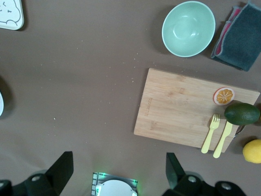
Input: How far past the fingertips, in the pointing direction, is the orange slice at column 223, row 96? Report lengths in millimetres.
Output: The forward distance from the fingertips along the gripper's pointing direction to the orange slice at column 223, row 96 is 297 millimetres.
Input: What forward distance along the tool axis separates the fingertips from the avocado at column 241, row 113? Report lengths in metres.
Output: The approach-axis offset between the TCP and the avocado at column 241, row 113 is 0.254 metres.
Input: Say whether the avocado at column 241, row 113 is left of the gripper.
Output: No.
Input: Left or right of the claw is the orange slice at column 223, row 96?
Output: Measured against the claw, the orange slice at column 223, row 96 lies right.
